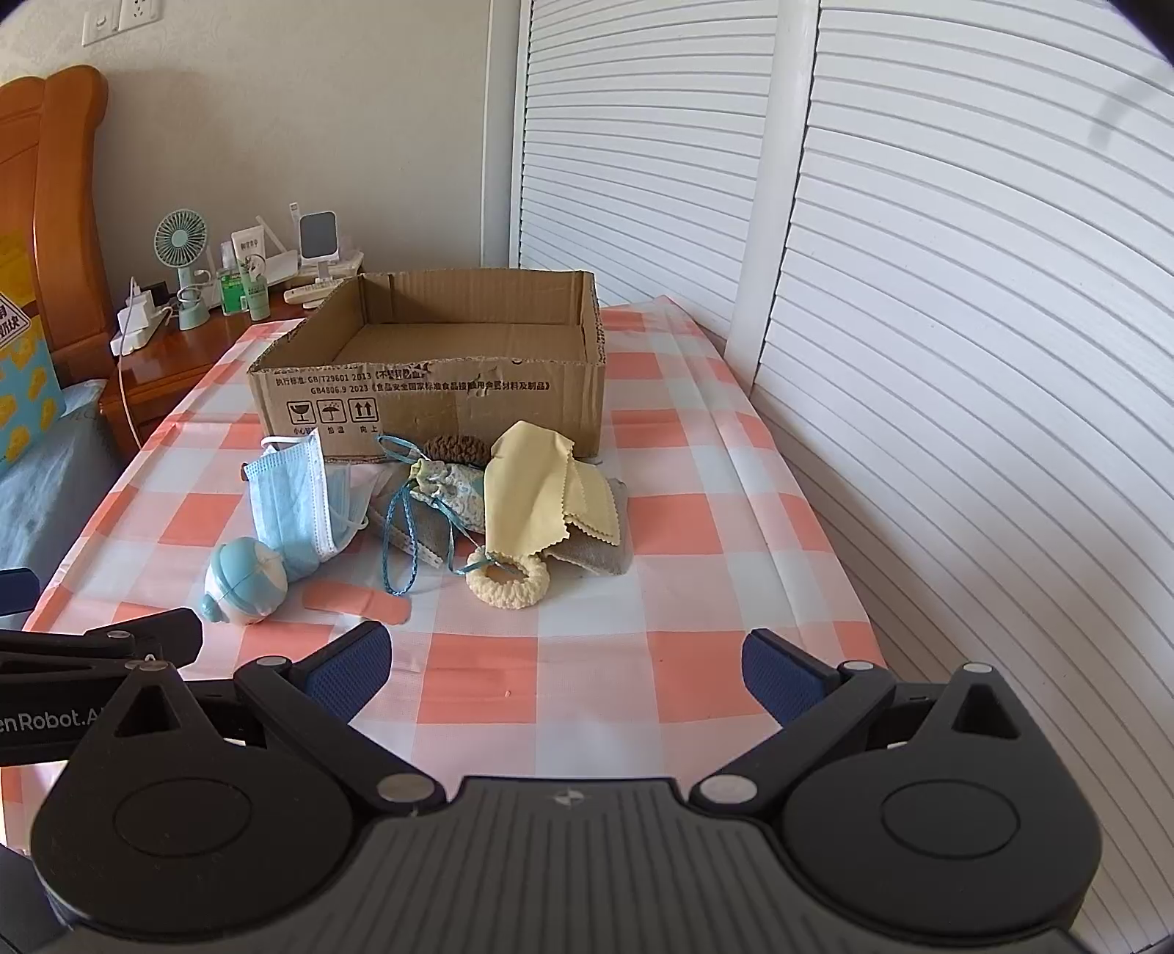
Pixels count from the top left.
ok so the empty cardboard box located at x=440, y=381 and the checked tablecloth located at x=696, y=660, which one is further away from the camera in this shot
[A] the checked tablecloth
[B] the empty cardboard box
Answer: B
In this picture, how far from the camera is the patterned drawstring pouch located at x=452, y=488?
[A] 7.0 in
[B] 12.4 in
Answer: B
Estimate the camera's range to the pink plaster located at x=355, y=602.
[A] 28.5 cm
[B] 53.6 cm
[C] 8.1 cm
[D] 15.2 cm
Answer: A
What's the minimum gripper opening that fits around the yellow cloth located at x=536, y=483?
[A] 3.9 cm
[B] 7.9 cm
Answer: B
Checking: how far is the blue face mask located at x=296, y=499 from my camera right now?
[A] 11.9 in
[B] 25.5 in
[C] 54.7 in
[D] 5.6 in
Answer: A
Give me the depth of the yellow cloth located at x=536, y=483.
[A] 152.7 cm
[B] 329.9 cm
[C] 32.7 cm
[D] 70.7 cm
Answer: C
